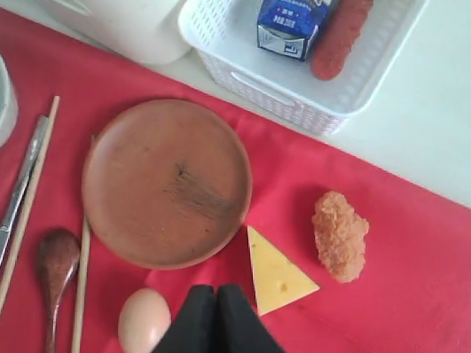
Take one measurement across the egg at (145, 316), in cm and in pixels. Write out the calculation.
Physical size ≈ 4.9 cm
Opposite edges: (122, 347), (162, 296)
Size in the image = √((162 − 122)² + (347 − 296)²) = 65 px
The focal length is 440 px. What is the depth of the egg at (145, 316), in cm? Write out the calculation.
Depth = focal length × physical size / size in the image = 440 × 4.9 / 65 = 33.2 cm
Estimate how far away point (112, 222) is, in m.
0.38
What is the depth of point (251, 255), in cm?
34.2
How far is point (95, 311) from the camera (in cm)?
38.6
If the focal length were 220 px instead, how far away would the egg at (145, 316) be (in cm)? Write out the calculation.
Depth = focal length × physical size / size in the image = 220 × 4.9 / 65 = 16.6 cm
